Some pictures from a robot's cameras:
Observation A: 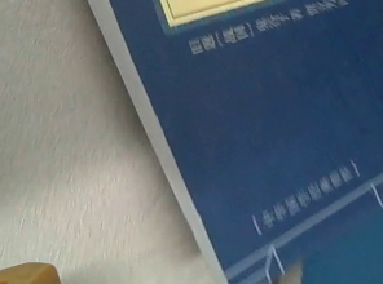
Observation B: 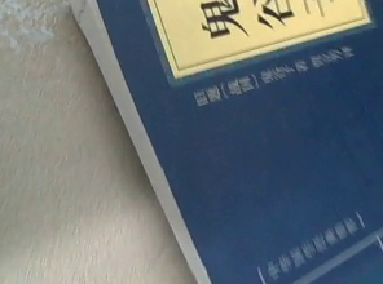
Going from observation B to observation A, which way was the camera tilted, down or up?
down

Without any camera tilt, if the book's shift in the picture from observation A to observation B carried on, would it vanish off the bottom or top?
bottom

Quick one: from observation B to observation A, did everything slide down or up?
up

